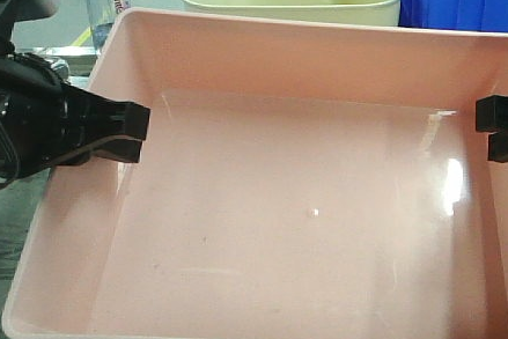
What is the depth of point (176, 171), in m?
0.472
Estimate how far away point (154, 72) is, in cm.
49.5
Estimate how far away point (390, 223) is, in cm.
45.1
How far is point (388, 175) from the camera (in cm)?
47.8
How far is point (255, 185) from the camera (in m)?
0.467
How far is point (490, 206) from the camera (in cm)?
46.8
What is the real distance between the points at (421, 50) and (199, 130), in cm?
20.2
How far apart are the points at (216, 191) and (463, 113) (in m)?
0.227
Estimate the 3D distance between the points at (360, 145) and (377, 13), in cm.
18.0
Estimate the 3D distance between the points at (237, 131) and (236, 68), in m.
0.054
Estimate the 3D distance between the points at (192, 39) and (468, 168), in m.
0.255
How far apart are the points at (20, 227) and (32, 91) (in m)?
0.393
